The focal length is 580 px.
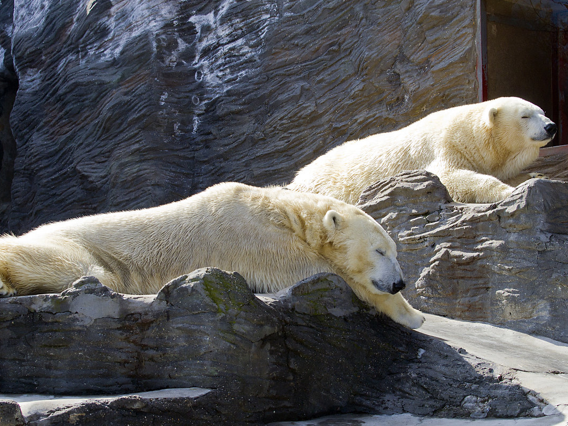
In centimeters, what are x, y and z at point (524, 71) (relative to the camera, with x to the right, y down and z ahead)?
(400, -235, 952)

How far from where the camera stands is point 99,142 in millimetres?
9809

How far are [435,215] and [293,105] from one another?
4.40 m

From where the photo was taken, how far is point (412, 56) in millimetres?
7973

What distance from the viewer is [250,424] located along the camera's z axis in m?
2.96

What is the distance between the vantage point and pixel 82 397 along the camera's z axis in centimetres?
268

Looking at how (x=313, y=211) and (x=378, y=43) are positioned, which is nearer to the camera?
(x=313, y=211)

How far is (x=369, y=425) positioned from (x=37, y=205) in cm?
895

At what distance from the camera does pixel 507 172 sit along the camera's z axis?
6.28 meters

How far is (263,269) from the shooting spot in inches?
151

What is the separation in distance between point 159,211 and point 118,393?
1.56 meters

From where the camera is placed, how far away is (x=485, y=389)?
127 inches

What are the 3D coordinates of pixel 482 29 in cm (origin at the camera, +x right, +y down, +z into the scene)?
(259, -240, 748)

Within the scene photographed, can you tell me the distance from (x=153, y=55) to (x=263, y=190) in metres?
6.15

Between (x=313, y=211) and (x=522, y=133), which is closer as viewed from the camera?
(x=313, y=211)

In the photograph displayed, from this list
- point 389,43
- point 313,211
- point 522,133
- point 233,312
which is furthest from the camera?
point 389,43

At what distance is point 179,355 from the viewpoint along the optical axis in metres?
2.94

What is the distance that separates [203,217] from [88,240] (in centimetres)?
77

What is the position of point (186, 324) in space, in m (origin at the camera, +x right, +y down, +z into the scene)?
(-0.51, 0.57, 2.98)

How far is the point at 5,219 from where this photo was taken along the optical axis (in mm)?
11686

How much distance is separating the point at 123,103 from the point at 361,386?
7485 millimetres

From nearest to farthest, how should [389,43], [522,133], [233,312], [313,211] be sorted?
[233,312]
[313,211]
[522,133]
[389,43]
